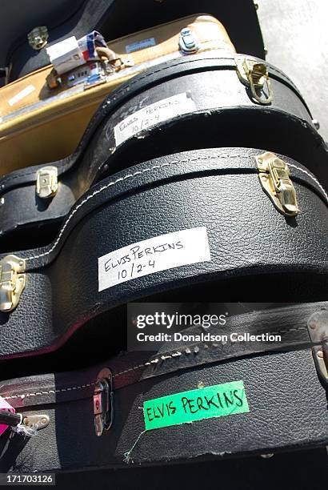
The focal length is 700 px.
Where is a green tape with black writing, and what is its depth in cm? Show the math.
Location: (196, 405)
Opposite edges: (144, 415), (246, 395)
Size in pixels = √((246 − 144)² + (415 − 395)²) = 104 px
Physical size ≈ 10.7 cm
Distance from the camera = focal length × physical size ÷ size in pixels = 700 × 10.7 ÷ 104 = 72.0 cm
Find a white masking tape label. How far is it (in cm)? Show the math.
Location: (154, 256)
Opposite edges: (98, 273), (207, 239)
Size in pixels = √((207 − 98)² + (273 − 239)²) = 114 px
Physical size ≈ 11.7 cm
Distance from the camera = focal length × physical size ÷ size in pixels = 700 × 11.7 ÷ 114 = 71.8 cm
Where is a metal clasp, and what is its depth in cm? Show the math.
Location: (103, 402)
Opposite edges: (100, 435), (105, 368)
Size in pixels = √((105 − 100)² + (435 − 368)²) = 67 px
Physical size ≈ 7.5 cm
Distance from the camera = focal length × physical size ÷ size in pixels = 700 × 7.5 ÷ 67 = 78.4 cm
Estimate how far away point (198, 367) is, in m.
0.737
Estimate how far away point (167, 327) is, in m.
0.766
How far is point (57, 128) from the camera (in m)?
1.055
